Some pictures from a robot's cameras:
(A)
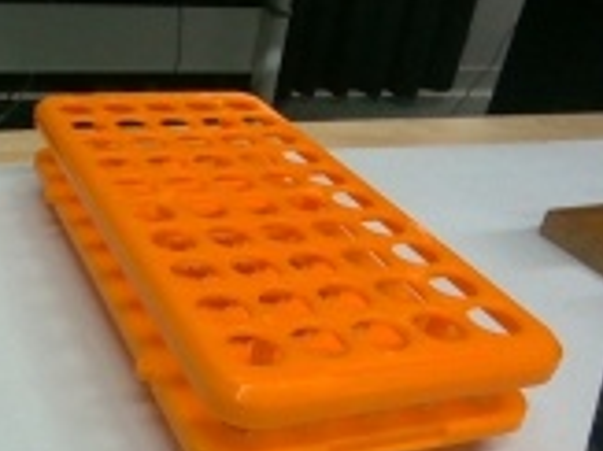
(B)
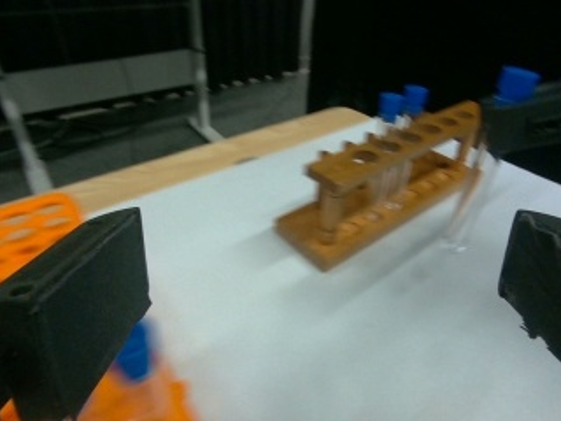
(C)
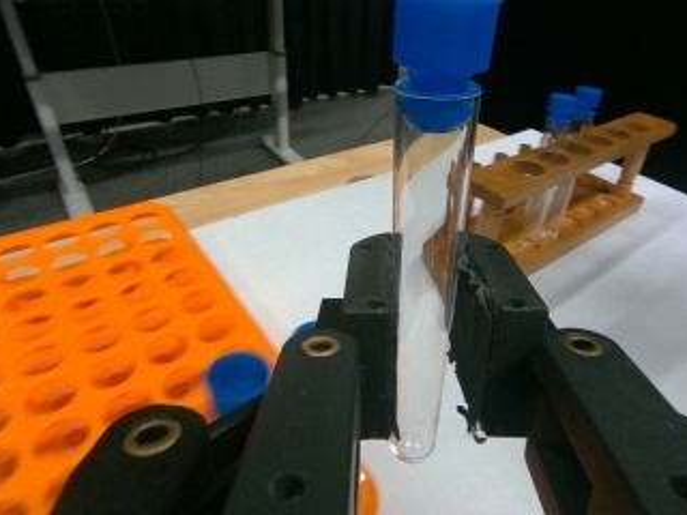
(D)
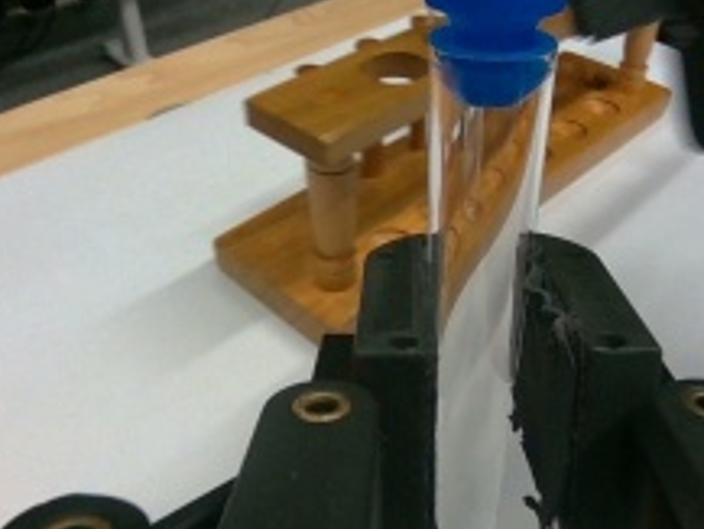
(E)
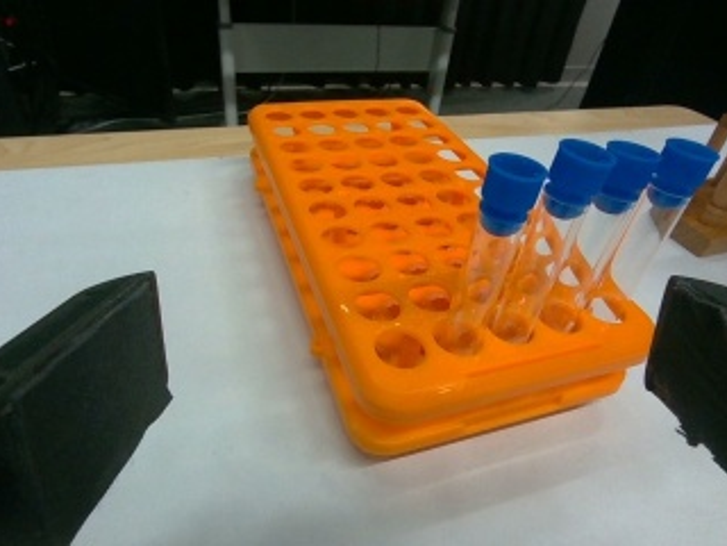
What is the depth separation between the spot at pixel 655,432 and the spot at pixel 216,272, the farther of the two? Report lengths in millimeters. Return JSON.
{"value_mm": 52}
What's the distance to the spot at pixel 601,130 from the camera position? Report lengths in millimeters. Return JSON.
{"value_mm": 542}
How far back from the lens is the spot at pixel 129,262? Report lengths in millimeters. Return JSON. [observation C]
{"value_mm": 262}
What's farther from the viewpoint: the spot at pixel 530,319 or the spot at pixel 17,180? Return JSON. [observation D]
{"value": "spot at pixel 17,180"}
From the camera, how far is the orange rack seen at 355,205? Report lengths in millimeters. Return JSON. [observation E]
{"value_mm": 243}
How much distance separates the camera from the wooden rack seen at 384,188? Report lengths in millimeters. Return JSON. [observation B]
{"value_mm": 331}
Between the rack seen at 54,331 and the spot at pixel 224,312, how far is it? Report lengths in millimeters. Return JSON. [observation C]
{"value_mm": 74}
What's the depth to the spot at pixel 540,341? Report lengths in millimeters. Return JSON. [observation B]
{"value_mm": 263}
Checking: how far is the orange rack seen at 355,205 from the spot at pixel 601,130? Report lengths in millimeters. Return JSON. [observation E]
{"value_mm": 418}
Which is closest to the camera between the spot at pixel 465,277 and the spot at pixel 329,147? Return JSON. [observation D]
{"value": "spot at pixel 465,277"}
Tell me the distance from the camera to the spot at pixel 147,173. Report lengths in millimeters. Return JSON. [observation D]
{"value_mm": 333}
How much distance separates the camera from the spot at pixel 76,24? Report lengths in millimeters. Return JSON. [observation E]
{"value_mm": 1559}
